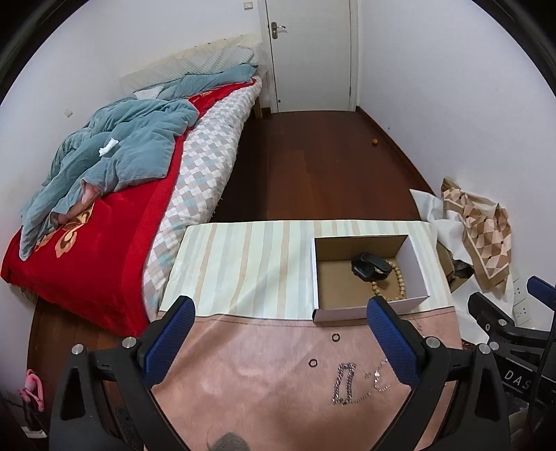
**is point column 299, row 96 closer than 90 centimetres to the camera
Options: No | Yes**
No

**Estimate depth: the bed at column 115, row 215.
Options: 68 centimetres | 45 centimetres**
45 centimetres

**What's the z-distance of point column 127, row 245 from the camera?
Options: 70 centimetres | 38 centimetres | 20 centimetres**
38 centimetres

